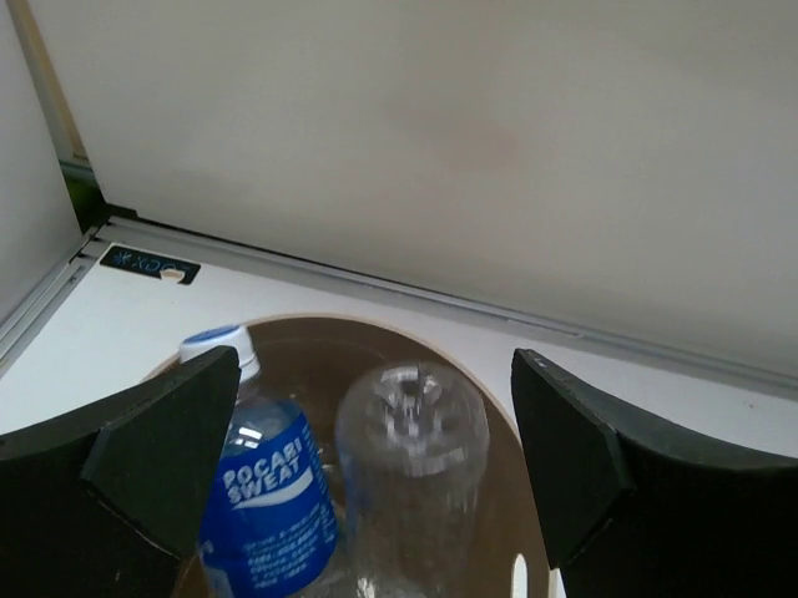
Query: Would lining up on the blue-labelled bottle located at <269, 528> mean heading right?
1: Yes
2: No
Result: 2
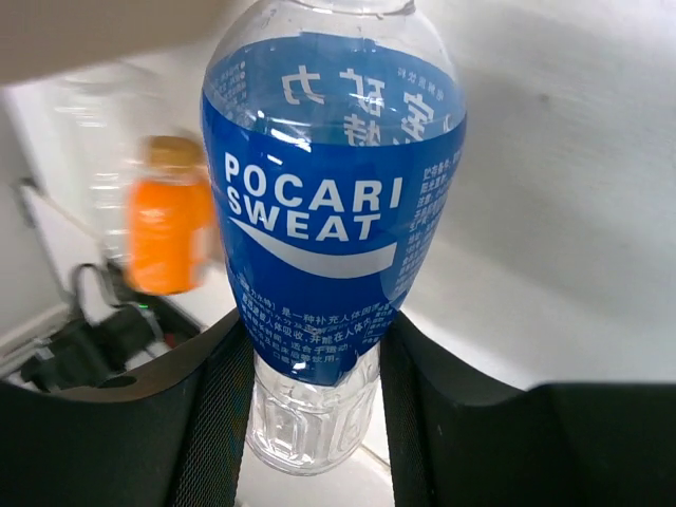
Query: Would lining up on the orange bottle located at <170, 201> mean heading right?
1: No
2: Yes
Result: 1
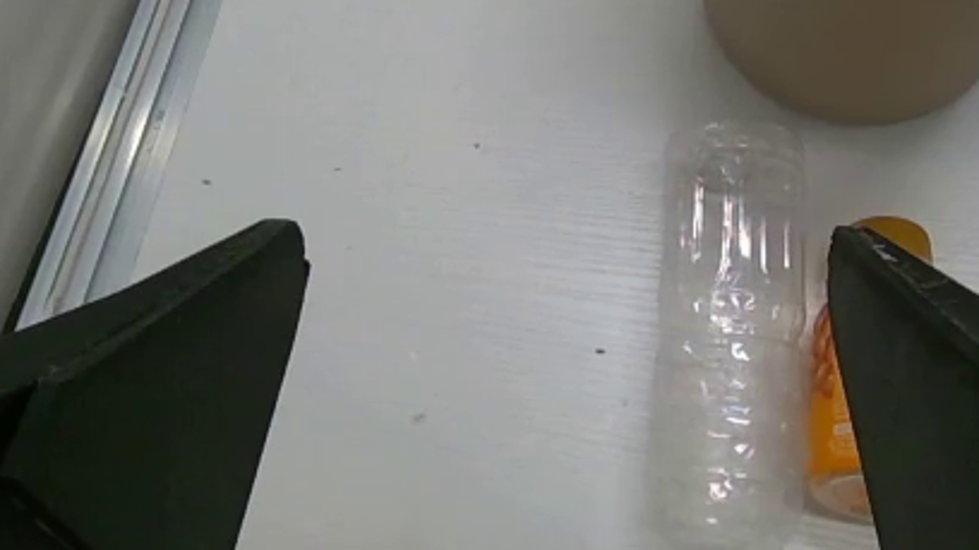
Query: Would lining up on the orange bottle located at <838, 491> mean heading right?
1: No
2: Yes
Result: 2
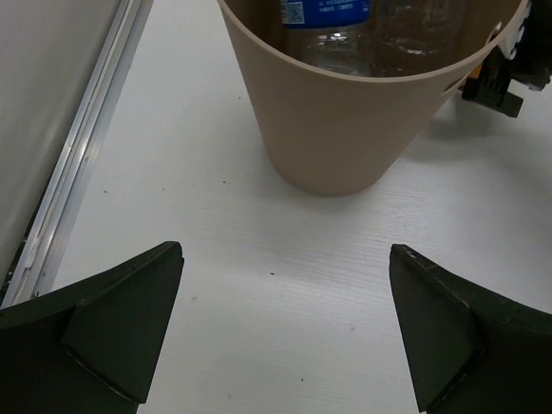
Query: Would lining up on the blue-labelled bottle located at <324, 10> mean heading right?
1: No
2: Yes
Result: 2
